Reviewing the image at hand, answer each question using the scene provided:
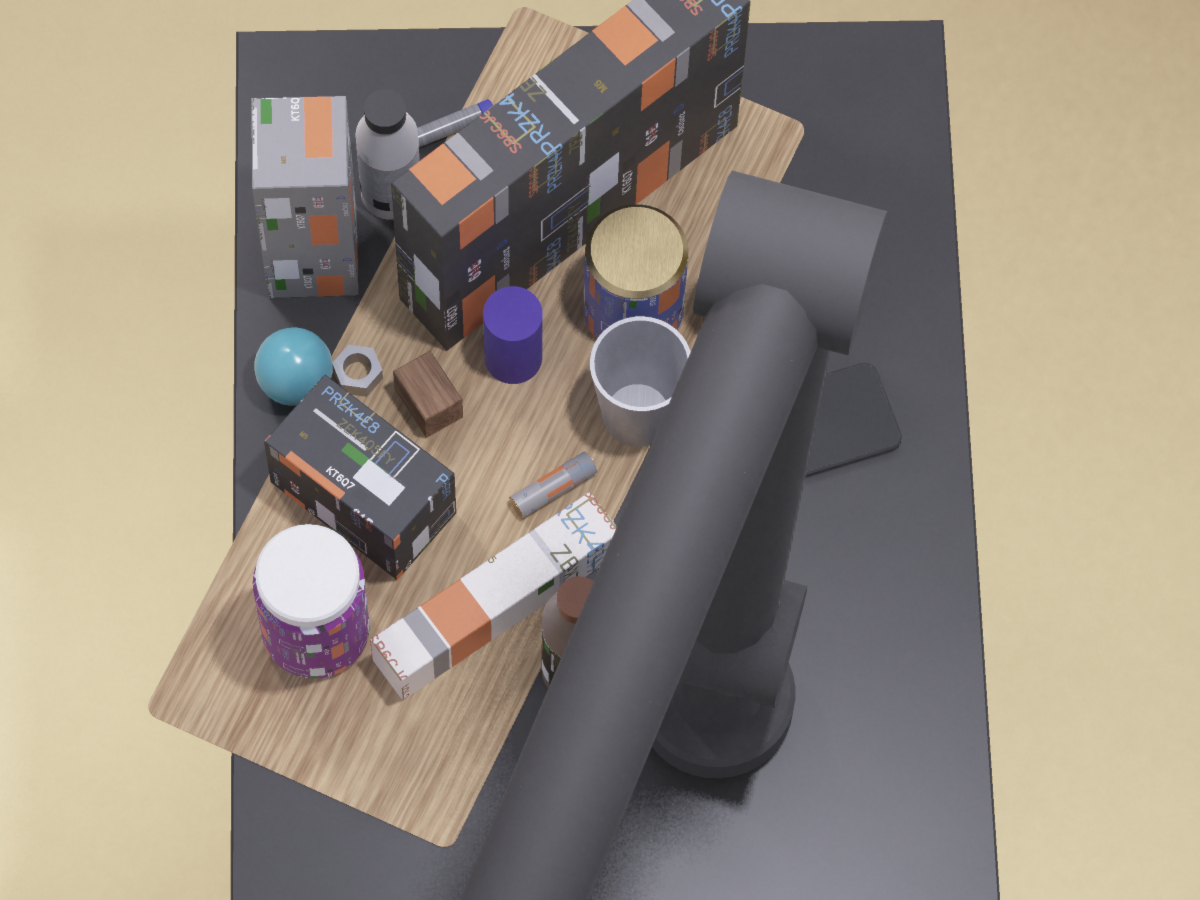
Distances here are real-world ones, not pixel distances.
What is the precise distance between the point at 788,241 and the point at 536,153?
1.876 feet

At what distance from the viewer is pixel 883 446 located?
2.971m

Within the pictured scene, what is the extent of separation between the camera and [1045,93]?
3.961 metres

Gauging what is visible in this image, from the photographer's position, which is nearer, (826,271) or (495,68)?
(826,271)

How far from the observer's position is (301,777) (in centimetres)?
287.9

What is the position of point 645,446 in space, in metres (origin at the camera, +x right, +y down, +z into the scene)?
(0.033, -0.003, 2.975)

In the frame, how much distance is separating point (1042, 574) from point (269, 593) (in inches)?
45.99

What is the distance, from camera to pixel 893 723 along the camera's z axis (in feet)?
9.521

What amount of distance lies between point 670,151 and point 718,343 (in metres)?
0.734

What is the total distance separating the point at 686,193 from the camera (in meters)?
3.051

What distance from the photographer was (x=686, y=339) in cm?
300.7

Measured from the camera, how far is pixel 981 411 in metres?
3.838

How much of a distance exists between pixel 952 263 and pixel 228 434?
1000 millimetres

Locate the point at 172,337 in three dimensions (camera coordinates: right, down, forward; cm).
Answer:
(-40.4, -10.6, 385.2)

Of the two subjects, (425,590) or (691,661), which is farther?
(425,590)

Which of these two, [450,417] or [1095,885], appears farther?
[1095,885]

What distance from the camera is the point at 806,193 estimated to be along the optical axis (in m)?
2.322

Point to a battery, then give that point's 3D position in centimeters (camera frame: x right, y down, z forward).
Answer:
(553,484), at (-3.4, 2.5, 294.4)
